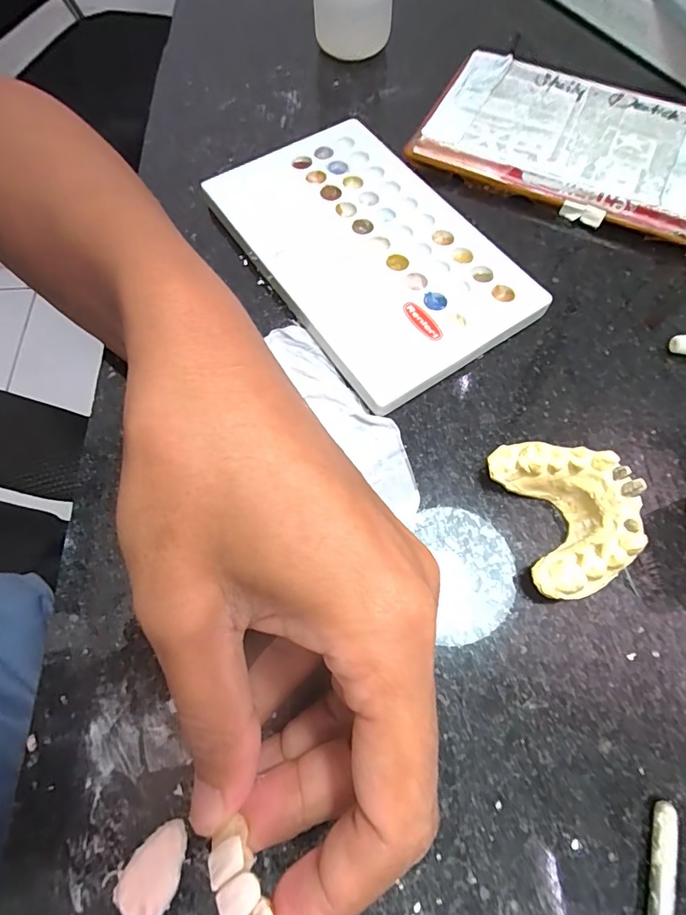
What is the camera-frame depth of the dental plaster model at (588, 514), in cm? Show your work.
Edges: (492, 480), (644, 481)
True span across the view ~ 5.3 cm
Span in pixels = sqrt((644 - 492)**2 + (481 - 480)**2) = 152 px
Focal length ~ 450 px
Depth = focal length * true span / span in pixels = 450 * 5.3 / 152 = 15.7 cm
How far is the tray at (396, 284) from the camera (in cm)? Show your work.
Edges: (292, 143), (469, 363)
True span across the view ~ 13.4 cm
Span in pixels = sqrt((469 - 292)**2 + (363 - 143)**2) = 282 px
Depth = focal length * true span / span in pixels = 450 * 13.4 / 282 = 21.4 cm
